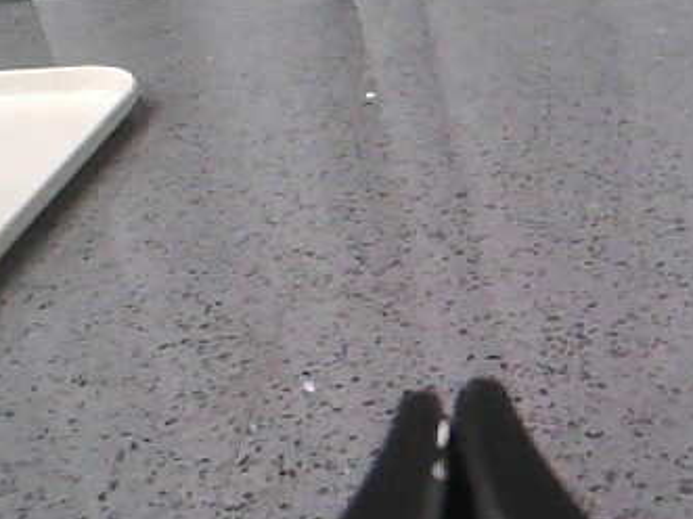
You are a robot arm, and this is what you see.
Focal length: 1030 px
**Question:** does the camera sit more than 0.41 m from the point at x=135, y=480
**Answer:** no

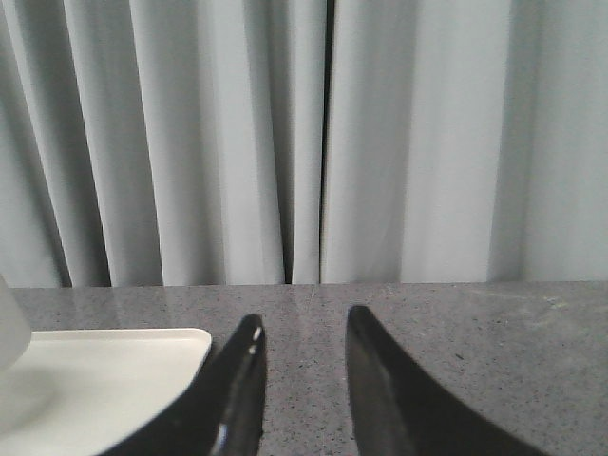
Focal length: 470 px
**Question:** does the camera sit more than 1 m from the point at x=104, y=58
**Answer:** no

